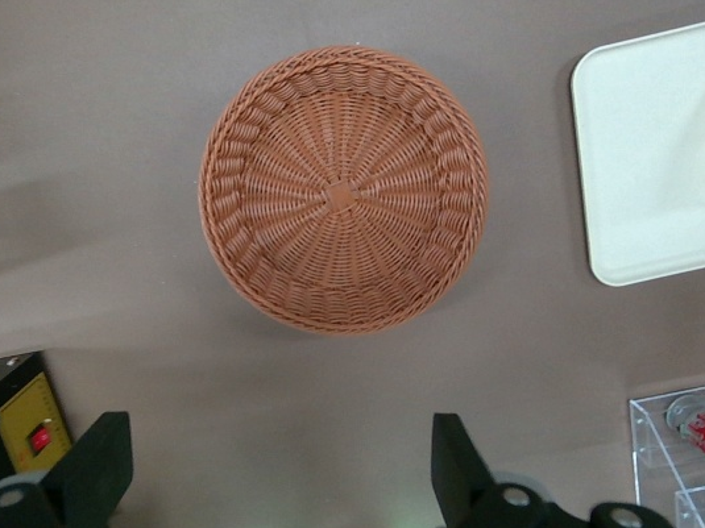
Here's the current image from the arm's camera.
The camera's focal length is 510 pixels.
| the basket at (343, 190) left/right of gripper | right |
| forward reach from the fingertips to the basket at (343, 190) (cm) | 40.9 |
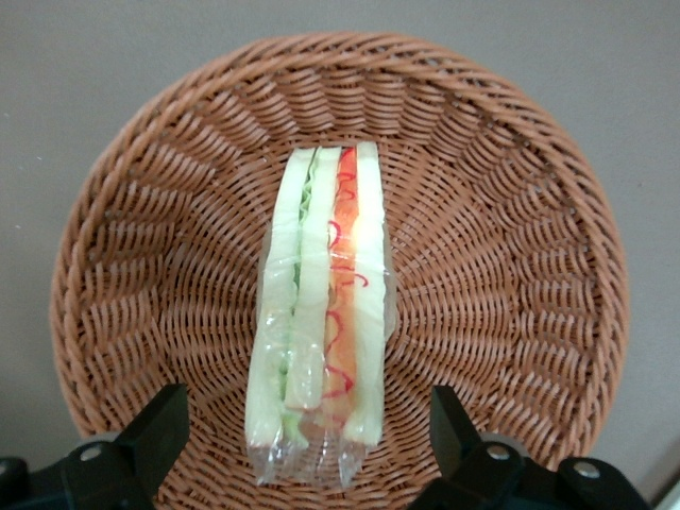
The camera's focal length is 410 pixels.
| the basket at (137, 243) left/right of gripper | left |
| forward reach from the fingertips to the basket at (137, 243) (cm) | 6.9 |
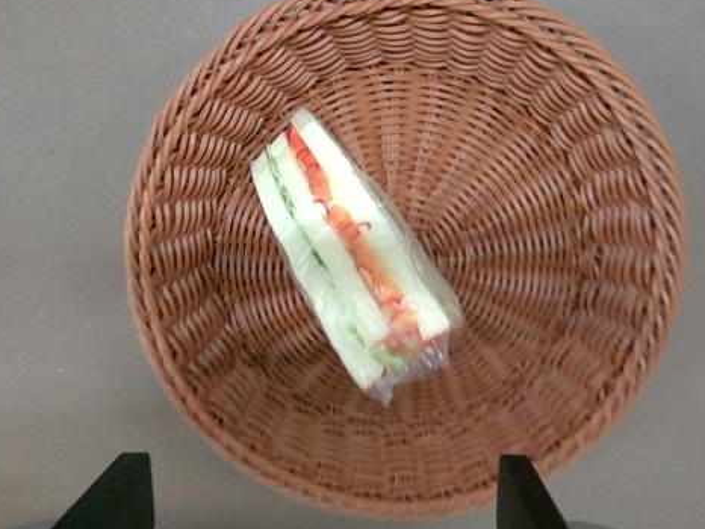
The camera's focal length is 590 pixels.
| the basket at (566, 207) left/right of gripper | right |
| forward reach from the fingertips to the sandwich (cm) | 9.8 |
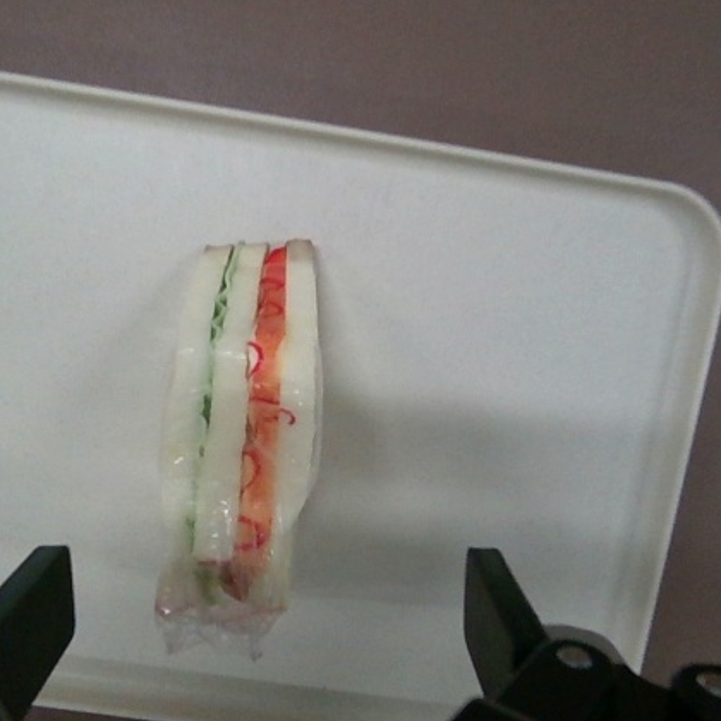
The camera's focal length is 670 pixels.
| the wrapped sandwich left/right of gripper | left |
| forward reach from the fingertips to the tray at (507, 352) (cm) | 13.1 |
